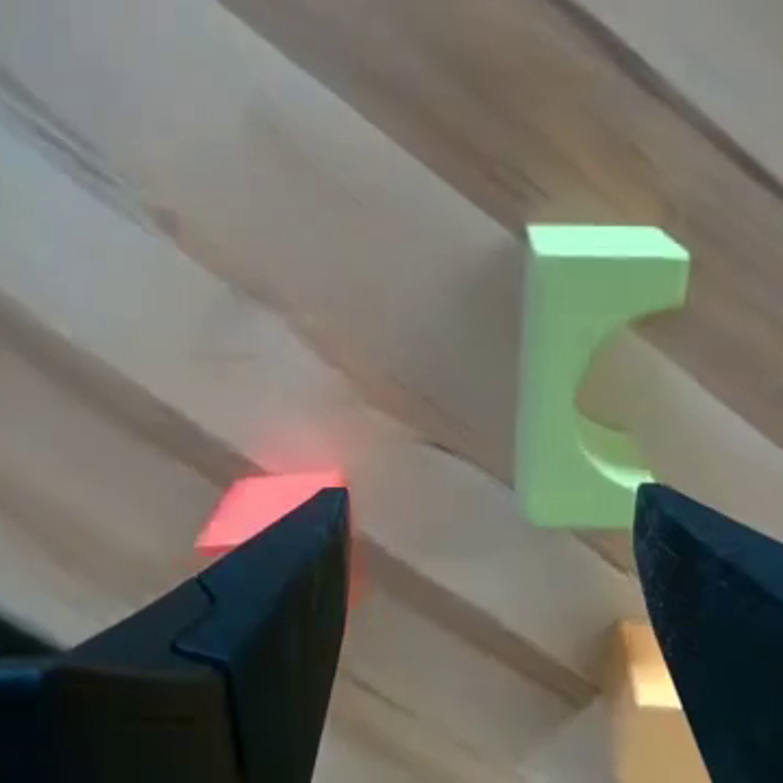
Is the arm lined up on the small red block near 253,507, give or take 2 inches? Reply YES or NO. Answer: NO.
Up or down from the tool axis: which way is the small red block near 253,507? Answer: Down.
